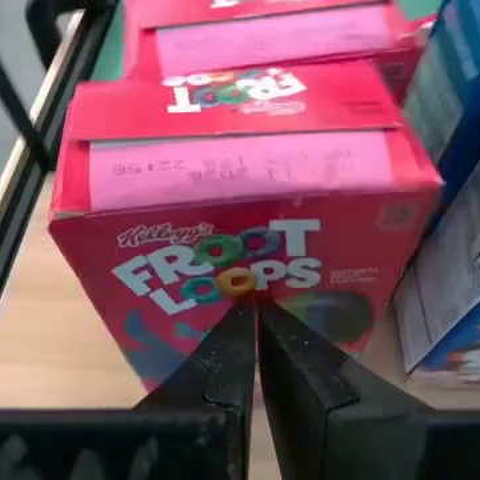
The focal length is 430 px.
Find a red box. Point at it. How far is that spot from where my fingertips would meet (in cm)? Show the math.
Where the fingertips would meet: at (255, 319), depth: about 11.0 cm
Red box: at (396, 40), depth: about 9.9 cm
Forward = object depth - fingertip depth = 9.9 - 11.0 = -1.1 cm
Right of the fingertips: about 3.2 cm
Down from the fingertips: about -6.6 cm
Total distance = sqrt(forward^2 + right^2 + down^2) = sqrt((-1.1)^2 + 3.2^2 + (-6.6)^2) = 7.4 cm
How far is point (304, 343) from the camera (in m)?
0.080
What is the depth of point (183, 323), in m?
0.110
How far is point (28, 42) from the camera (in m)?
1.844
